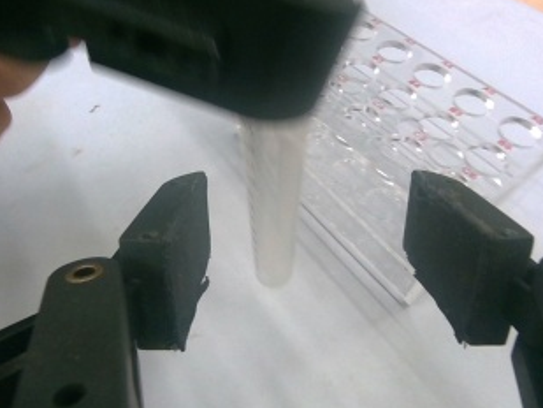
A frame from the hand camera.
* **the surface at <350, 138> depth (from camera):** 16.1 cm
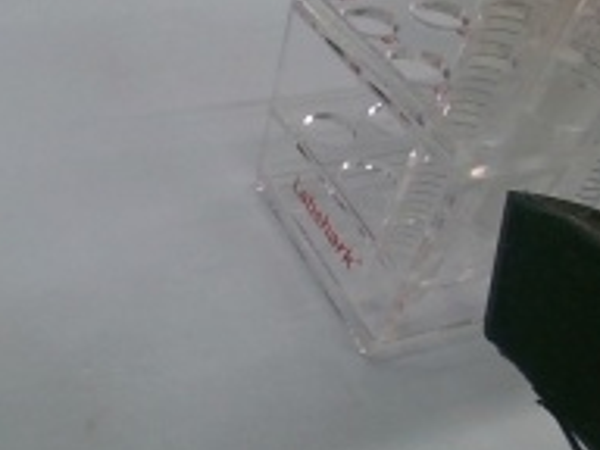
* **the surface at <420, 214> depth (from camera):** 17.2 cm
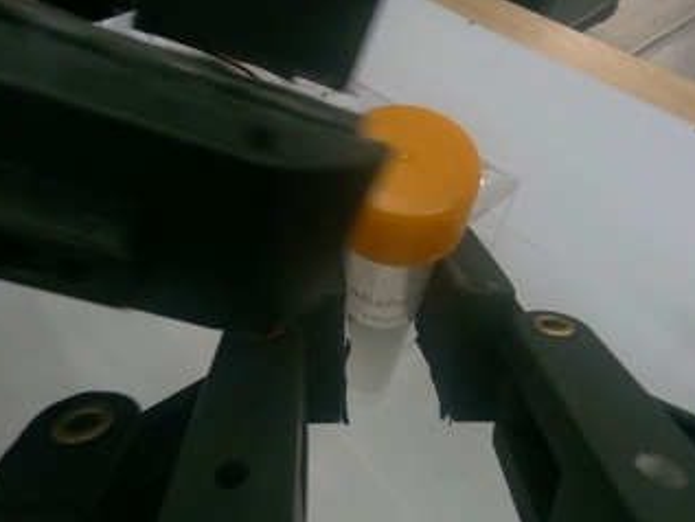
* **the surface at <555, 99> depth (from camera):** 34.4 cm
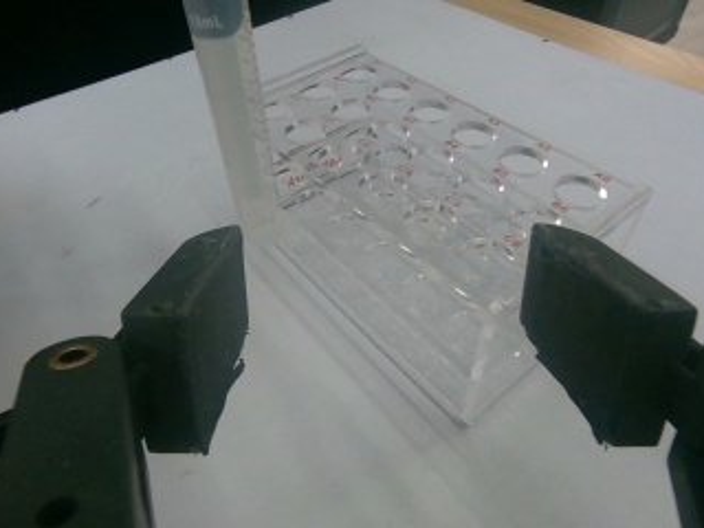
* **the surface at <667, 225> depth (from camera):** 24.6 cm
